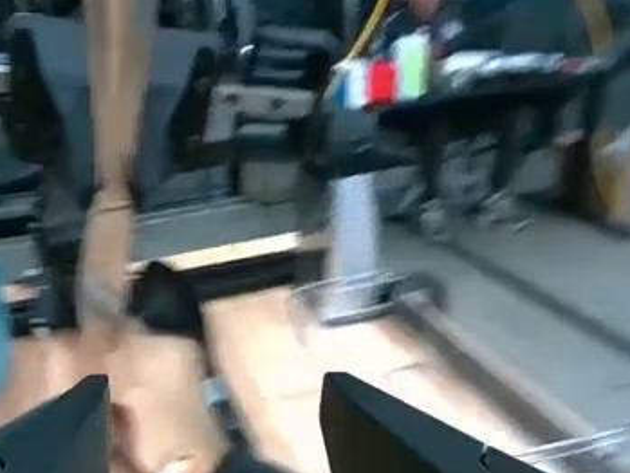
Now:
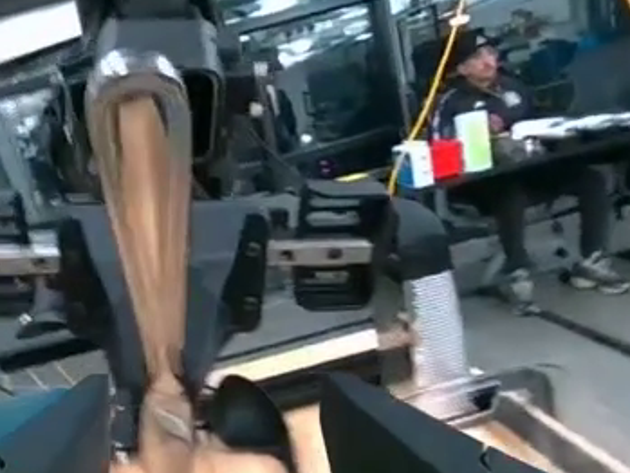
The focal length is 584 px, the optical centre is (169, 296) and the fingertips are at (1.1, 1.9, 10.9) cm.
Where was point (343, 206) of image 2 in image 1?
[291, 58]
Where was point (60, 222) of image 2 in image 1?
[7, 37]
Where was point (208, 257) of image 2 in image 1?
[161, 81]
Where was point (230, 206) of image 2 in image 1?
[185, 36]
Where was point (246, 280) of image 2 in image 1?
[191, 118]
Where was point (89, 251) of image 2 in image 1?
[39, 65]
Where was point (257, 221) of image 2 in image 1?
[208, 56]
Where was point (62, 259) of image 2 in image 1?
[9, 74]
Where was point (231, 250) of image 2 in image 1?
[182, 82]
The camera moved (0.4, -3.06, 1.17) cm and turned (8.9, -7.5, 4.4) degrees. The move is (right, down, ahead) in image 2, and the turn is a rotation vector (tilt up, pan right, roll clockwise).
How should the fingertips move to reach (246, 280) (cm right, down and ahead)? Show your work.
Same point in image 1: (191, 118)
Lens distortion: small
With the camera's turn undone = (191, 118) rotated by (-8.9, 7.5, -4.4) degrees = (256, 208)
Shift in y = 208 - 280 = -72 px
Pixels from centre = 208 - 296 = -88 px
Depth = (focal length * move down - pixels from centre * move ahead) / shift = (584 * (-3.06) - (-88) * 1.17) / (-72) = (-1787.04 - (-102.96)) / (-72) = -1684.08 / (-72) = 23.4 cm
Right of the camera = (x - centre x) * depth / focal length = (246 - 169) * 23.4 / 584 = 3.1 cm
Down from the camera = (y - centre y) * depth / focal length = (280 - 296) * 23.4 / 584 = -0.6 cm
Offset = (right, down, depth) - fingertips = (3.1, -0.6, 23.4) - (1.1, 1.9, 10.9) = (2.0, -2.5, 12.5) cm
Would the fingertips close on that exact spot? no
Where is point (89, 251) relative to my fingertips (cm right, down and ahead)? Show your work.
Same point in image 1: (39, 65)
Lens distortion: small
With the camera's turn undone = (39, 65) rotated by (-8.9, 7.5, -4.4) degrees = (109, 175)
Shift in y = 175 - 251 = -76 px
Pixels from centre = 175 - 296 = -121 px
Depth = (focal length * move down - pixels from centre * move ahead) / shift = (584 * (-3.06) - (-121) * 1.17) / (-76) = (-1787.04 - (-141.57)) / (-76) = -1645.47 / (-76) = 21.7 cm
Right of the camera = (x - centre x) * depth / focal length = (89 - 169) * 21.7 / 584 = -3.0 cm
Down from the camera = (y - centre y) * depth / focal length = (251 - 296) * 21.7 / 584 = -1.7 cm
Offset = (right, down, depth) - fingertips = (-3.0, -1.7, 21.7) - (1.1, 1.9, 10.9) = (-4.1, -3.6, 10.8) cm
Would the fingertips close on that exact spot? no
